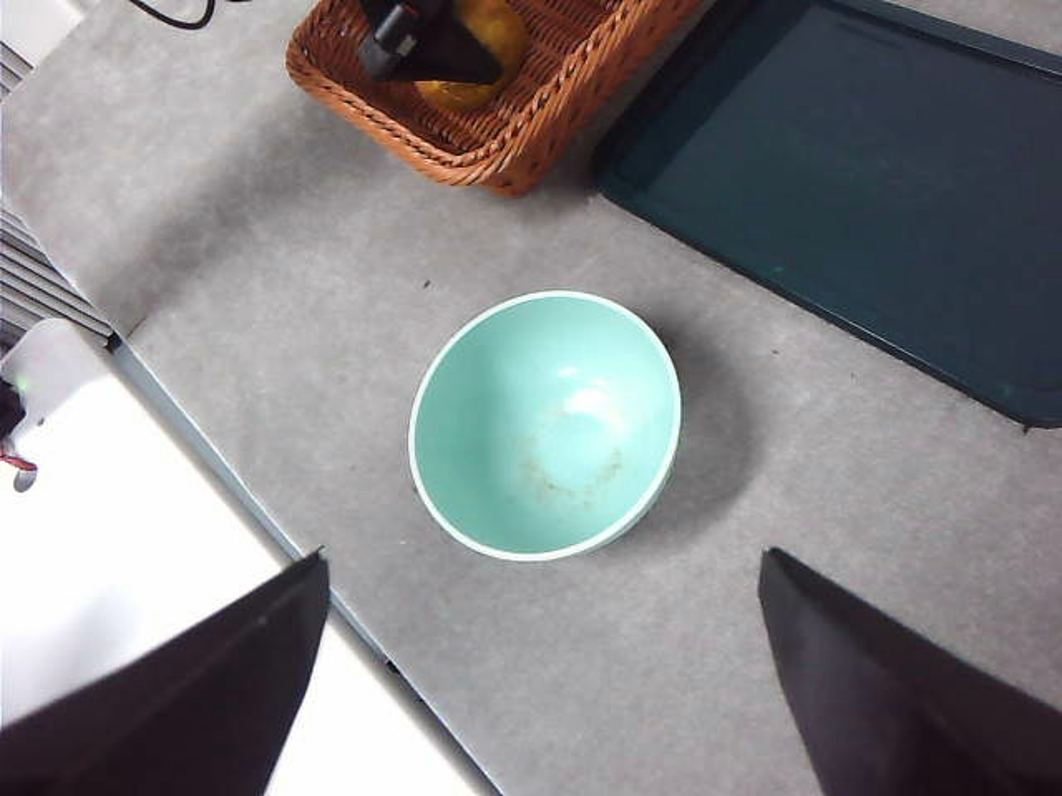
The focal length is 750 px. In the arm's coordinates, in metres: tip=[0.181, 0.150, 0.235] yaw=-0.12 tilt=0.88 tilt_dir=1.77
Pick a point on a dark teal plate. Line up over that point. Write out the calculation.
Dark teal plate: at (853, 150)
Spot straight below the gripper: (728, 687)
Gap right in the picture ≈ 0.086 m
Gap up in the picture ≈ 0.241 m
Picture right, in the arm's axes = (cos(yaw), sin(yaw)) = (cos(-0.12), sin(-0.12)) = (0.993, -0.120)
Picture up, in the arm's axes = (-sin(yaw), cos(yaw)) = (0.120, 0.993)
Move = gap right * picture right + gap up * picture up = 0.086 * (0.993, -0.120) + 0.241 * (0.120, 0.993) = (0.114, 0.229) m
Goal = tip + move = (0.181, 0.150) + (0.114, 0.229) = (0.295, 0.379) m
Distance to move = sqrt(0.114^2 + 0.229^2) = 0.256 m
Lined up to begin with (within 0.02 m)? 0.256 >= 0.02, so no
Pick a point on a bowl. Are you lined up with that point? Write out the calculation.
Bowl: at (543, 423)
Spot straight below the gripper: (728, 687)
Gap right in the picture ≈ -0.076 m
Gap up in the picture ≈ 0.121 m
Picture right, in the arm's axes = (cos(yaw), sin(yaw)) = (cos(-0.12), sin(-0.12)) = (0.993, -0.120)
Picture up, in the arm's axes = (-sin(yaw), cos(yaw)) = (0.120, 0.993)
Move = gap right * picture right + gap up * picture up = -0.076 * (0.993, -0.120) + 0.121 * (0.120, 0.993) = (-0.061, 0.129) m
Goal = tip + move = (0.181, 0.150) + (-0.061, 0.129) = (0.120, 0.279) m
Distance to move = sqrt((-0.061)^2 + 0.129^2) = 0.143 m
Lined up (within 0.02 m)? 0.143 >= 0.02, so no
